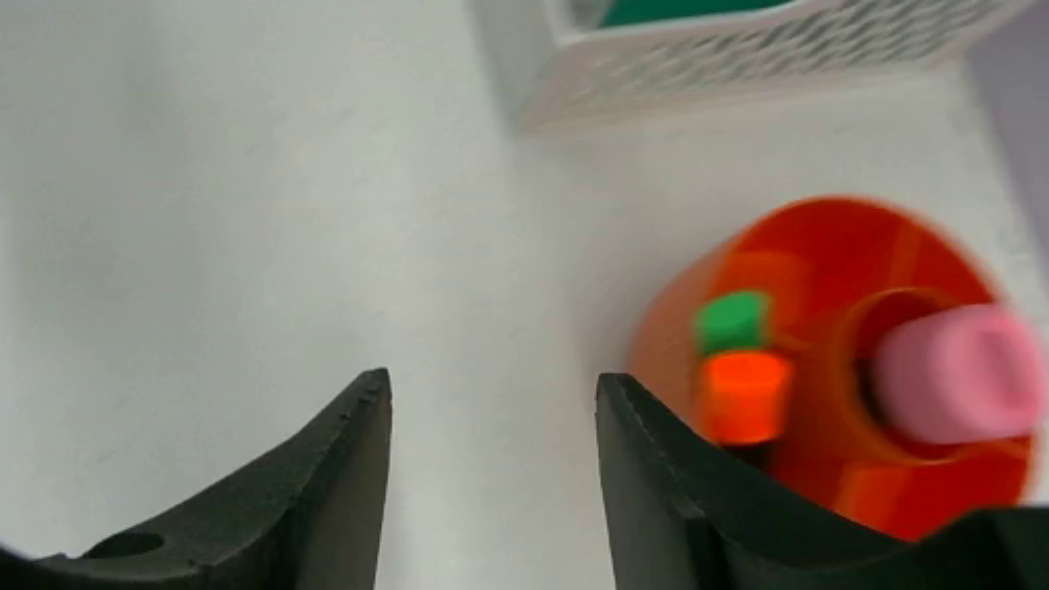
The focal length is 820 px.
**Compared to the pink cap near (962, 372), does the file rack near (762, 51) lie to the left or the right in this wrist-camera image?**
left

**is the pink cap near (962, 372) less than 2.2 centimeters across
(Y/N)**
N

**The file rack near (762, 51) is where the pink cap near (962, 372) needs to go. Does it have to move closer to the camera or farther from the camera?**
farther

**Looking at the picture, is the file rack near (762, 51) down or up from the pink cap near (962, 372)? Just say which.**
up

